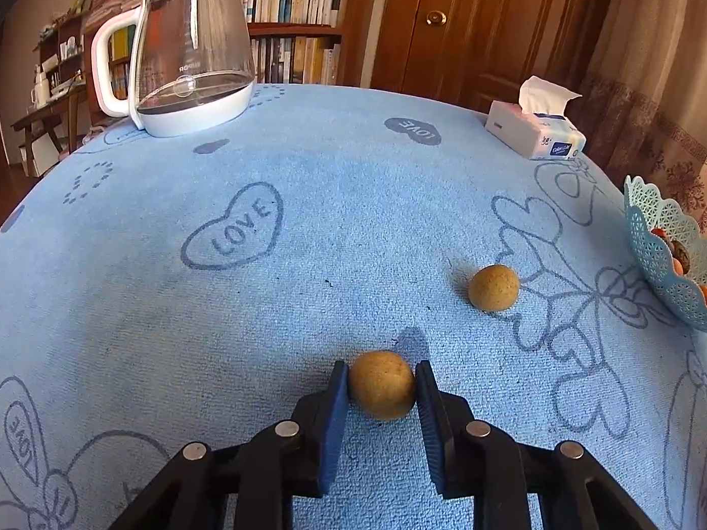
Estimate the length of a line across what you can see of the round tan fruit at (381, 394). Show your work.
Real size ≈ 2.6 cm
Edge pixels: (381, 350), (381, 421)
Size in the image = 421 - 350 = 71 px
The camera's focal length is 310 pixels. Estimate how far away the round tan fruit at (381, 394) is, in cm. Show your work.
Depth = focal length * real size / size in the image = 310 * 2.6 / 71 = 11.4 cm
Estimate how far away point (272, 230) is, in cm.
17.5
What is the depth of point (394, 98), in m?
0.381
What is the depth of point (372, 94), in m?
0.377
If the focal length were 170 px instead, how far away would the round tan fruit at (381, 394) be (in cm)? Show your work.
Depth = focal length * real size / size in the image = 170 * 2.6 / 71 = 6.2 cm
